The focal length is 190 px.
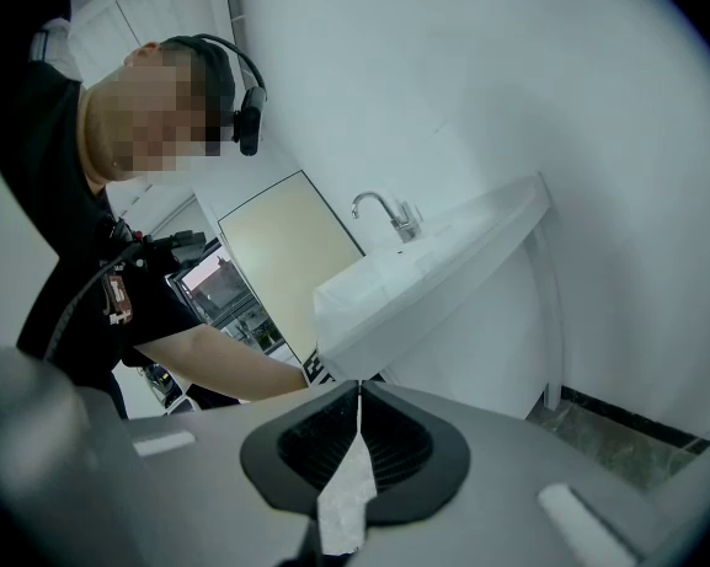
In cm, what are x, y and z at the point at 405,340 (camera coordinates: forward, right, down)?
(16.7, 4.7, 5.3)

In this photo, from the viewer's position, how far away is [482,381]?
249 millimetres

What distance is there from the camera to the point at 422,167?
511mm

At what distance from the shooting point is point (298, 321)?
135.8 centimetres

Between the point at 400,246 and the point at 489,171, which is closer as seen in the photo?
the point at 489,171

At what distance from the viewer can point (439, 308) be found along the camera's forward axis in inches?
6.86

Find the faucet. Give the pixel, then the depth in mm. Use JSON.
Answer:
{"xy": [405, 229], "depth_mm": 704}

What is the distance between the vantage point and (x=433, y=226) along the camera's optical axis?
60.3cm

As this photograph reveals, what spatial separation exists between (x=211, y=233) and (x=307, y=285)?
1.481 m

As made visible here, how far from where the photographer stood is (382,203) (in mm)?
695

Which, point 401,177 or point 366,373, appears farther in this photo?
point 401,177

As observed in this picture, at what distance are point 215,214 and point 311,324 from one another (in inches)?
60.87

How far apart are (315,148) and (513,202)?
1.142 meters

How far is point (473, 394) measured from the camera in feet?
0.797

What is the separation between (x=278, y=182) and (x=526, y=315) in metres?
1.776

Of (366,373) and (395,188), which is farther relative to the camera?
(395,188)

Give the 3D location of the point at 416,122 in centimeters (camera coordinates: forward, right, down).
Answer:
(41.7, 16.6, -45.2)

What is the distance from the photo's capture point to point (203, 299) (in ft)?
6.956
